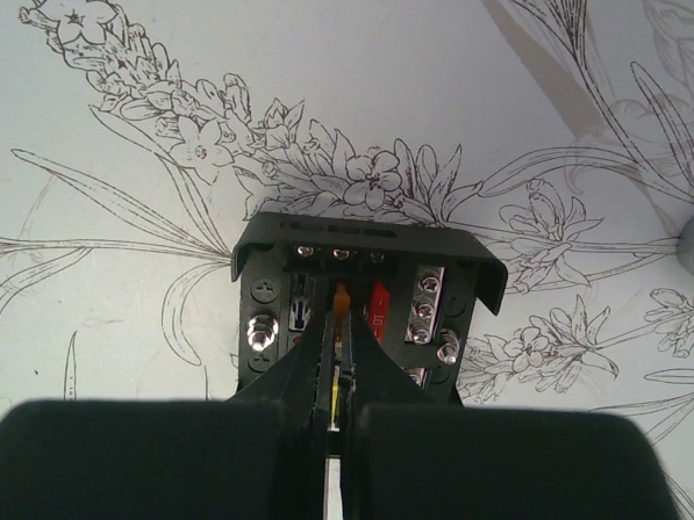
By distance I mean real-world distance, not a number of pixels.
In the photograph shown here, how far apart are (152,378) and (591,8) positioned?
0.215m

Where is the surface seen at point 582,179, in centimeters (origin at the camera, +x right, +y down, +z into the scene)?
(8.9, -3.0, 17.2)

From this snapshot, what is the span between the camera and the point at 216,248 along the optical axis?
17.3cm

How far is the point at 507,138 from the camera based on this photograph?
0.540 ft

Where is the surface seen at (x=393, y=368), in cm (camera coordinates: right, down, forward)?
(1.0, 2.2, 9.4)

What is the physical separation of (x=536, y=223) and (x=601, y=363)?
0.077 metres

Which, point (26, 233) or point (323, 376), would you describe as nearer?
point (323, 376)

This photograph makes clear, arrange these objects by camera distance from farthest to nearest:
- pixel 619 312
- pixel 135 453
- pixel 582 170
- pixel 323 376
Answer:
pixel 619 312 > pixel 582 170 > pixel 323 376 > pixel 135 453

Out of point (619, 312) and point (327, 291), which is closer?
point (327, 291)

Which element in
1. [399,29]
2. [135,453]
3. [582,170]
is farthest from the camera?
[582,170]

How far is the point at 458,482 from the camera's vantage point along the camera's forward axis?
0.101 feet

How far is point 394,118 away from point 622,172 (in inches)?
3.51

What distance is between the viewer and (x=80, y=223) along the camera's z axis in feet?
0.546

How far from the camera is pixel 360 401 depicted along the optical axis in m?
0.075

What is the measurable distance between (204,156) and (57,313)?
8.9 cm

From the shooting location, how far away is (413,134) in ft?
0.532

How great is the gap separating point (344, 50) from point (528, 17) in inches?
2.42

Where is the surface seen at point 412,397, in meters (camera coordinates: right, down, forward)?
(0.011, 0.024, 0.079)

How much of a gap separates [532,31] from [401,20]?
0.044 metres

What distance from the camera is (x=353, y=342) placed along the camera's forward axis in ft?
0.359

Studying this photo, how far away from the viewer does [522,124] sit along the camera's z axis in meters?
0.163

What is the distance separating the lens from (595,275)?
0.187 metres

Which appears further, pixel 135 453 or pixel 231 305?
pixel 231 305
